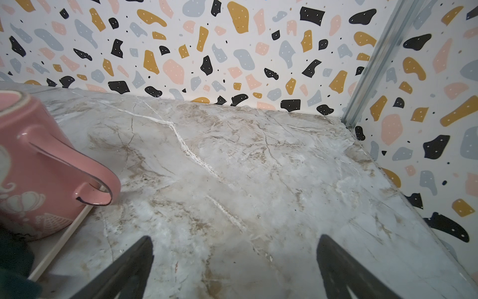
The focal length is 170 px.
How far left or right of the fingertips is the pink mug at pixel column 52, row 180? left 0.177 m
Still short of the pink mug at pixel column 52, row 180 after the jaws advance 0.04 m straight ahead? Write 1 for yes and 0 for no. 1
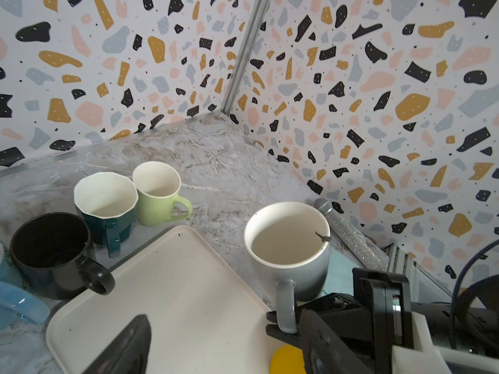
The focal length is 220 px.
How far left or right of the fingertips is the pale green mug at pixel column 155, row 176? left 0.130 m
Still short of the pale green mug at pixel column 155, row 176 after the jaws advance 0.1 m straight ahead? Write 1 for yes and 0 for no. 1
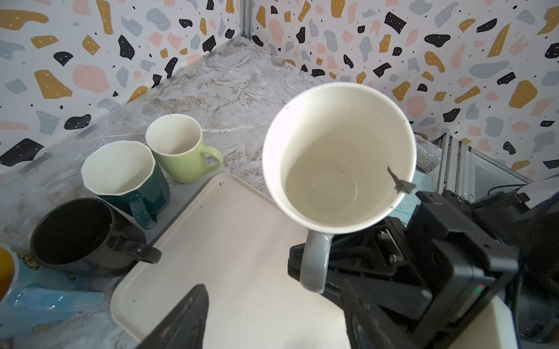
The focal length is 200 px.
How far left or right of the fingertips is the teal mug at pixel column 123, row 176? left 0.228 m
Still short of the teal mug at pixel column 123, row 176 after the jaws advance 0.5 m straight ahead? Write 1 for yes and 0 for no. 0
